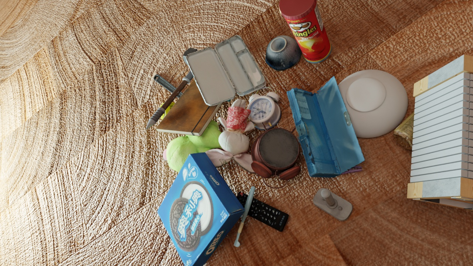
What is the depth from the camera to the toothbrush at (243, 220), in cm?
85.3
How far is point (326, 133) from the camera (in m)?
0.755
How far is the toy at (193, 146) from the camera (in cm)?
96.5
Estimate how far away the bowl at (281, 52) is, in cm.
96.9
